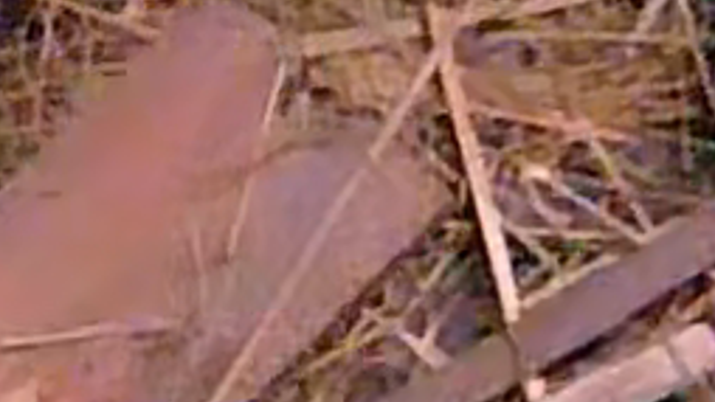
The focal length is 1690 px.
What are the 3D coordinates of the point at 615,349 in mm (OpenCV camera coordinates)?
(103, 60, 690)

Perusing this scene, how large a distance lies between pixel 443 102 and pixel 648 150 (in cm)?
9.0

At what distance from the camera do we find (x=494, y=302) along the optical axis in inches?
27.70

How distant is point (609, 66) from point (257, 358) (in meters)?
0.227

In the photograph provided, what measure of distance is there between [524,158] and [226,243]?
0.160m

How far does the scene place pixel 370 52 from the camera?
2.432 feet

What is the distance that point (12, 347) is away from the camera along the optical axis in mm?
629

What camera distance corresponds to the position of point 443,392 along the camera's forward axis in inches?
26.88

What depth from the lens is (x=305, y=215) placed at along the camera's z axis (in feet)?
2.069

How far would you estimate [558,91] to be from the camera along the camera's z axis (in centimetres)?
74.4

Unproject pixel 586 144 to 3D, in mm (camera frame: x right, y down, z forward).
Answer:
(97, -24, 736)

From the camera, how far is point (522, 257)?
0.717 m

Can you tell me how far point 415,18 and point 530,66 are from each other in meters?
0.054

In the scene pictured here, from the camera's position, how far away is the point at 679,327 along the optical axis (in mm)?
693

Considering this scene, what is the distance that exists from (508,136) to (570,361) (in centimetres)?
10.5

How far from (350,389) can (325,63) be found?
0.486 feet

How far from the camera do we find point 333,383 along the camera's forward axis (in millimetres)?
678

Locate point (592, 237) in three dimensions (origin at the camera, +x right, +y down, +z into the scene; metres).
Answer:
(0.098, 0.016, 0.722)
